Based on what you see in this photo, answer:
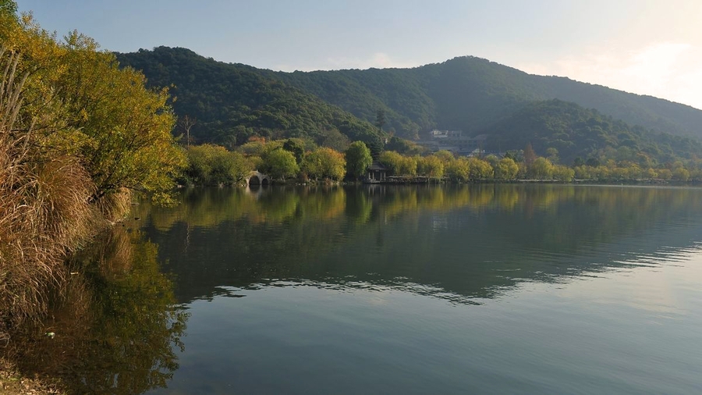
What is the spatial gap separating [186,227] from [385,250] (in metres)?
16.9

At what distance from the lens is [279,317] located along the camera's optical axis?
16.6m

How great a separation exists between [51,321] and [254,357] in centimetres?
663

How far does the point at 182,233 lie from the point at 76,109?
10.9 metres

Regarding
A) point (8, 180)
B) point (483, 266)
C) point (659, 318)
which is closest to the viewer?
point (8, 180)

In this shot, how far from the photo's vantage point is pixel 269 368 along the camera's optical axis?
1233 cm

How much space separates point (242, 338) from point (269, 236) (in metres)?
20.5

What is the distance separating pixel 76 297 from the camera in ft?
55.9

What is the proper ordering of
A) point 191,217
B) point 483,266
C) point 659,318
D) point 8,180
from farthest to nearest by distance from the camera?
point 191,217
point 483,266
point 659,318
point 8,180

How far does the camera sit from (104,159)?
90.6 ft

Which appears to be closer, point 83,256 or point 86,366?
point 86,366

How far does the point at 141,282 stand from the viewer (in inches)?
782

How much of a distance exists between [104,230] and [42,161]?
16.9m

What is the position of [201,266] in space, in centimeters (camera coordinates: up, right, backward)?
(-350, -757, -2389)

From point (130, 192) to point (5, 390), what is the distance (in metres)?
30.7

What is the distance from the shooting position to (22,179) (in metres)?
12.9

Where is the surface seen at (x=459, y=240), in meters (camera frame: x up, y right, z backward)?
(-3.19, 8.16, -35.34)

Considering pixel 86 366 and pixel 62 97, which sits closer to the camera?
pixel 86 366

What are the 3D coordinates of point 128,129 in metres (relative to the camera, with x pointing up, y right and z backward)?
(4.26, -13.91, -29.45)

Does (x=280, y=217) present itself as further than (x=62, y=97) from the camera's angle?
Yes

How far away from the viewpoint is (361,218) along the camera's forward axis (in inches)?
1859

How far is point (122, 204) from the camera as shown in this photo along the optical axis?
1346 inches

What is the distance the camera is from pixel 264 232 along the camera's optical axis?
36.6 m
